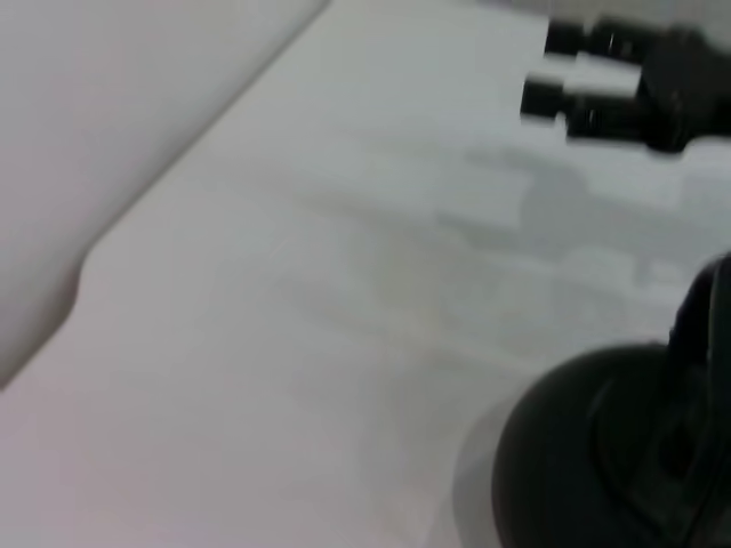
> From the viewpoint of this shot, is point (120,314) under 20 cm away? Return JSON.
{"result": false}
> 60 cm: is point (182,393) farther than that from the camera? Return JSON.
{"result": false}
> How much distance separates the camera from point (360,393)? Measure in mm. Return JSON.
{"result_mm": 394}
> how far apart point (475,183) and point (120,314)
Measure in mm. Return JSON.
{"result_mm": 262}
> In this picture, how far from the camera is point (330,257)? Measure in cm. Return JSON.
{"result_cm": 46.3}
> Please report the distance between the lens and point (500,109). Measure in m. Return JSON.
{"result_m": 0.566}
